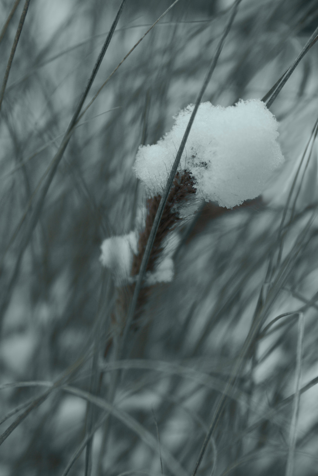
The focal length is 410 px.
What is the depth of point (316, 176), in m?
0.214
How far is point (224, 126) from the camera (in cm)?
13.4
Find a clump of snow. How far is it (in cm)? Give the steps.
Location: (216, 152)
Endpoints: (133, 168), (276, 142)
Size in pixels = sqrt((276 - 133)^2 + (168 - 142)^2) = 145 px
Real size ≈ 4.7 cm
Distance from the camera = focal length * real size / size in pixels = 410 * 4.7 / 145 = 13.3 cm
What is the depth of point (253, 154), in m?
0.131
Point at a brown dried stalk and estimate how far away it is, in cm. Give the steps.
Location: (164, 229)
Endpoints: (117, 332), (184, 170)
Size in pixels = sqrt((184 - 117)^2 + (332 - 170)^2) = 175 px
Real size ≈ 6.8 cm
Distance from the camera = focal length * real size / size in pixels = 410 * 6.8 / 175 = 15.9 cm
